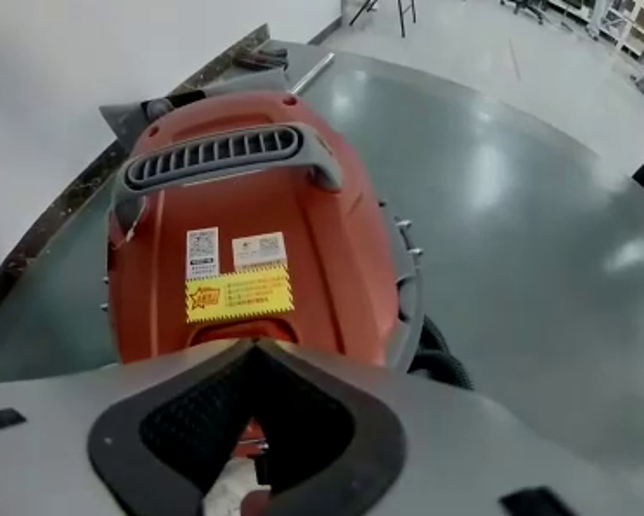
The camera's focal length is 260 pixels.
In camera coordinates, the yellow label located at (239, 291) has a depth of 14.2cm.
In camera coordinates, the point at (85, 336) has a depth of 48.6cm.
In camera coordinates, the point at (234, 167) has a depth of 12.5cm.
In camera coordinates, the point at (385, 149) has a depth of 73.8cm.
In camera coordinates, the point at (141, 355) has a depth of 12.8cm.
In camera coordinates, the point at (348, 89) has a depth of 84.6cm.
